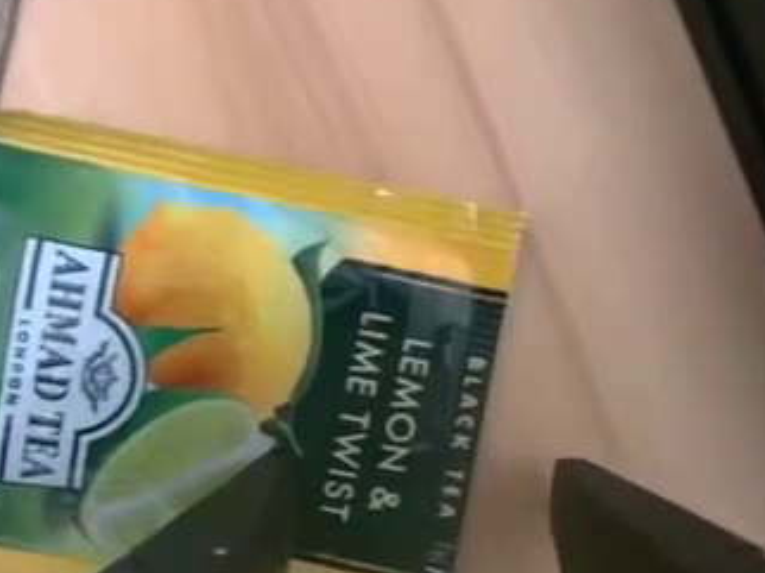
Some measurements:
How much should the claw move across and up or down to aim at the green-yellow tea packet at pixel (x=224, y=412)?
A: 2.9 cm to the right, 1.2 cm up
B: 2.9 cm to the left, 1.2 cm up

B

